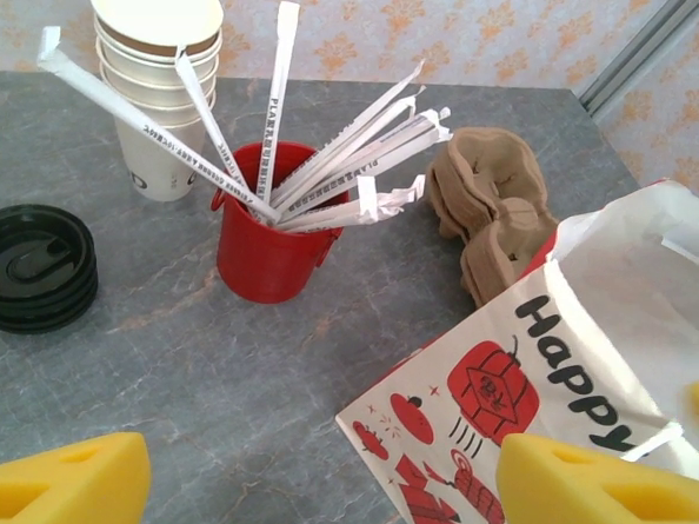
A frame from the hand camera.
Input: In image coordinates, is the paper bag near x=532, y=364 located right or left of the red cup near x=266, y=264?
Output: Right.
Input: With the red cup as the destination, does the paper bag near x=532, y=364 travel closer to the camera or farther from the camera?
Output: Farther.
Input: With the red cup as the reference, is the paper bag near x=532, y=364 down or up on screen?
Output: Down.
